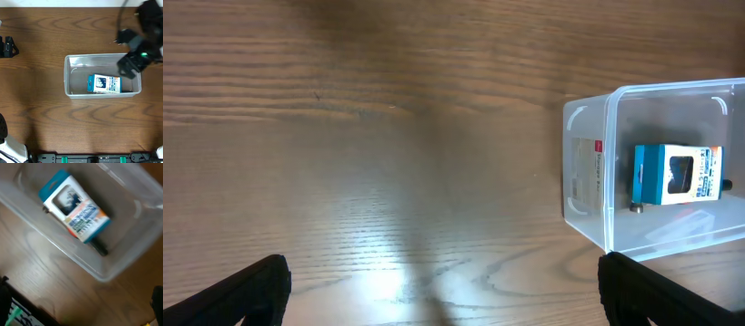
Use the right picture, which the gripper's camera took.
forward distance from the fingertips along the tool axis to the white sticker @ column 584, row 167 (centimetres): 23.3
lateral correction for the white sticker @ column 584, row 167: right
